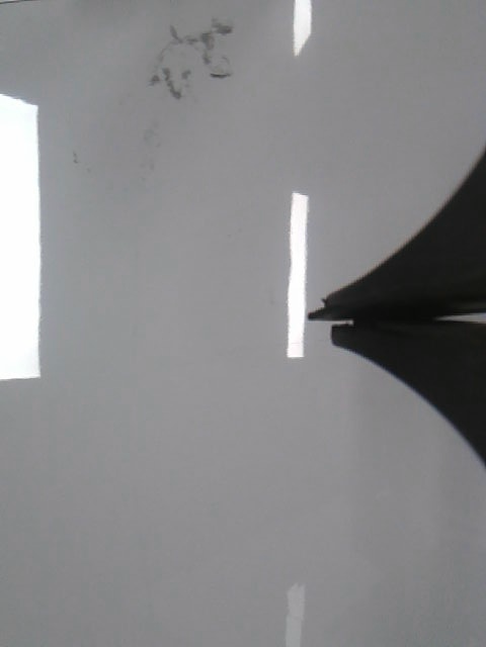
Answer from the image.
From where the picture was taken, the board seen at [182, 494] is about 36.1 centimeters away.
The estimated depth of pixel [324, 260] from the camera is 34.0 centimeters.
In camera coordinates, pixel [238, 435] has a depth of 35.3 centimeters.
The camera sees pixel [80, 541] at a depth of 37.6 centimeters.
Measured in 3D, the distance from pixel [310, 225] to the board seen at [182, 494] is 21.1 centimeters.
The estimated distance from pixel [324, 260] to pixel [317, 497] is 16.2 centimeters.
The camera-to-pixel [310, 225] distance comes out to 34.1 centimeters.
